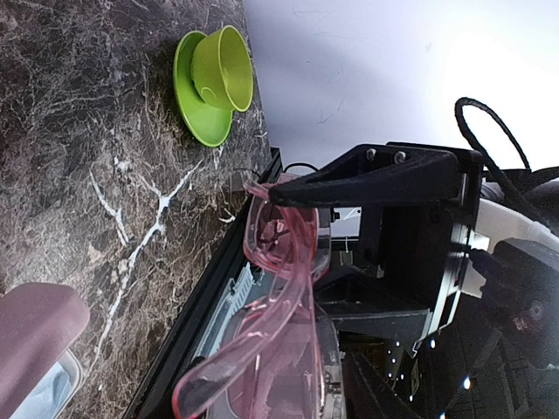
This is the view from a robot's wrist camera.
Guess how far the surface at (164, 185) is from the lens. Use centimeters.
around 29.3 centimeters
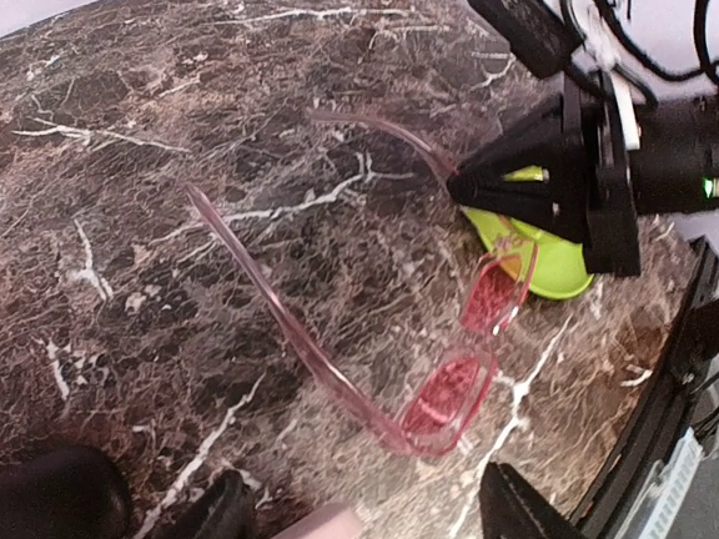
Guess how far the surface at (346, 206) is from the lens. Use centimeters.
around 34.1 centimeters
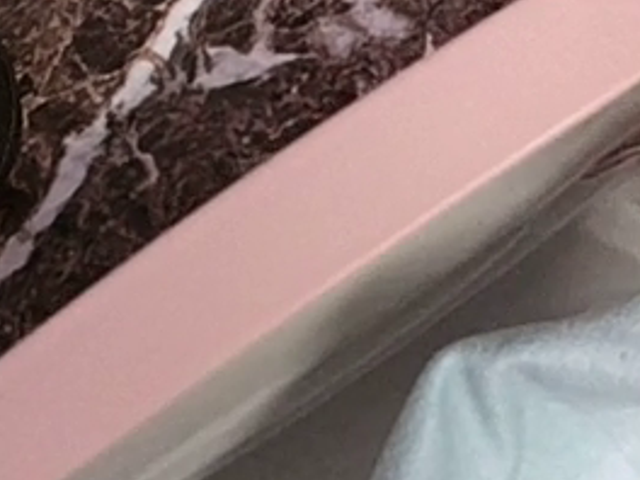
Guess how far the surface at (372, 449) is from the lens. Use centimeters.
around 15.6 centimeters
